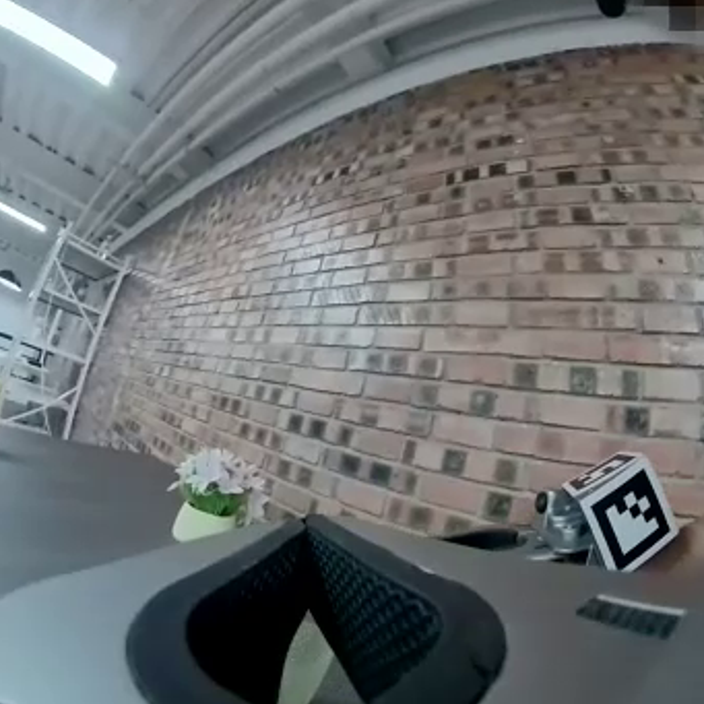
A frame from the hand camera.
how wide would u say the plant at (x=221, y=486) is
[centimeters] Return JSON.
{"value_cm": 13.5}
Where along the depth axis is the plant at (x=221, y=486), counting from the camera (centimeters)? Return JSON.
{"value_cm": 56.9}
